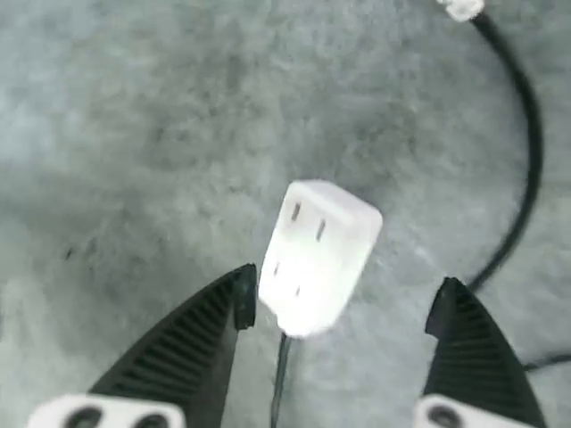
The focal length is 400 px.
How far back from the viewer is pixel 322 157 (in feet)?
0.510

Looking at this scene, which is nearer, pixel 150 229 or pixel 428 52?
pixel 428 52

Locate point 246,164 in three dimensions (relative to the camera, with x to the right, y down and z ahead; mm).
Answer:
(-14, -18, 159)

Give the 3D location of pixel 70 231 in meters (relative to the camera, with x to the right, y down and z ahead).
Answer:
(-0.092, 0.009, 0.177)

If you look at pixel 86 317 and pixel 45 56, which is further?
pixel 86 317

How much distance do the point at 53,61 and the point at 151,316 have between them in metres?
0.115

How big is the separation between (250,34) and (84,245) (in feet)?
0.375

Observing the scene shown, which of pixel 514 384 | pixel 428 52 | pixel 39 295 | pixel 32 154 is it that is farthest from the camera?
pixel 39 295

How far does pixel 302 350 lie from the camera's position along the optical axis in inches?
7.65

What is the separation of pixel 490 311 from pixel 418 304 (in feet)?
0.101

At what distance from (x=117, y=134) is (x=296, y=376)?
14.0 centimetres

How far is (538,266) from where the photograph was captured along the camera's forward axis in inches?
6.60

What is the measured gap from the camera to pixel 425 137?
0.150 metres

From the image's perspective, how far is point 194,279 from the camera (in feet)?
0.596

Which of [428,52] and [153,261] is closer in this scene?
[428,52]

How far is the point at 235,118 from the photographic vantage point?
5.98 inches

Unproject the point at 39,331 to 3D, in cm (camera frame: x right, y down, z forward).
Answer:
(-12.0, 6.0, 20.1)

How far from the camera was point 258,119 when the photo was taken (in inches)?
5.96

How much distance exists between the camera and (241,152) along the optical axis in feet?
0.514

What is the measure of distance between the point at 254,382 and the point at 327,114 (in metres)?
0.137

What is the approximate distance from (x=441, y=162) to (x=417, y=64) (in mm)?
37

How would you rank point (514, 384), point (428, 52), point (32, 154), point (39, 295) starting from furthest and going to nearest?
point (39, 295)
point (32, 154)
point (428, 52)
point (514, 384)

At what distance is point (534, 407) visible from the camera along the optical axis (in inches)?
3.13
